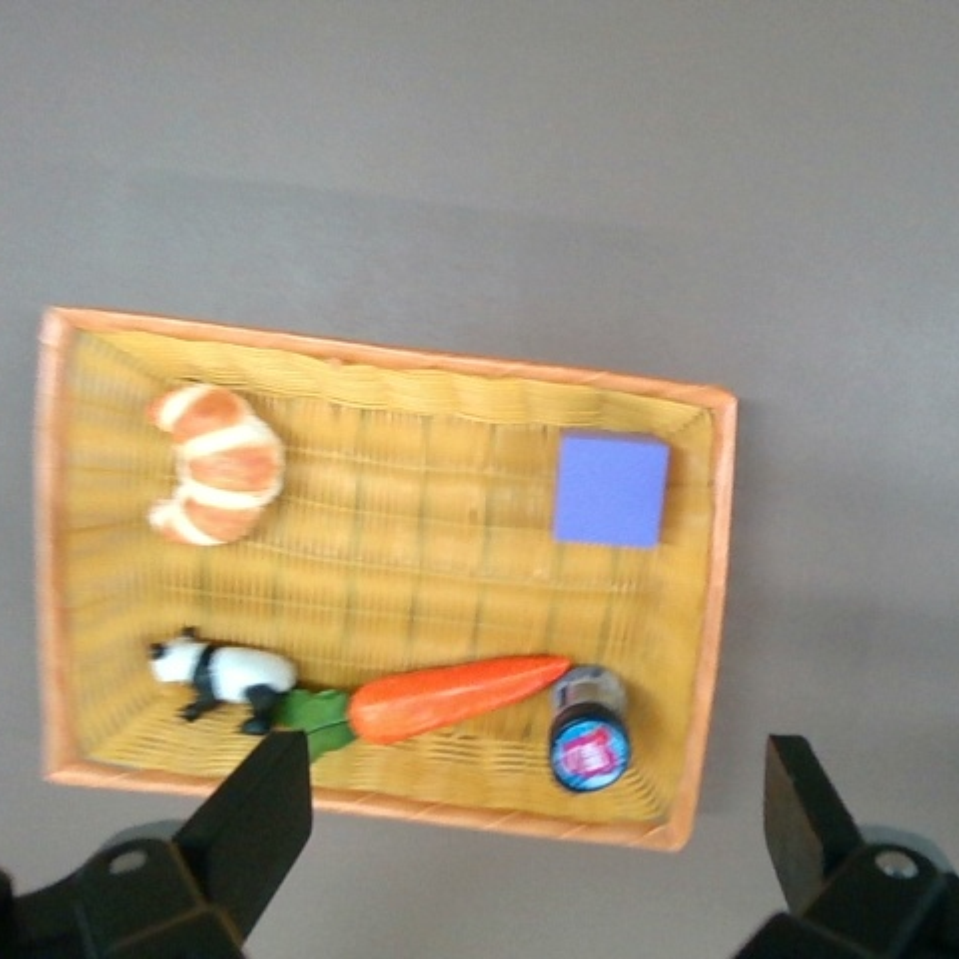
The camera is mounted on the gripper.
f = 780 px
The lateral and vertical move bringing the gripper in line with the croissant located at (230,460) is 0.198m to the left and 0.053m up.
The small bottle located at (590,750) lies to the gripper's right.
The fingertips would draw even with the basket located at (404,554) after a forward move of 0.347m.
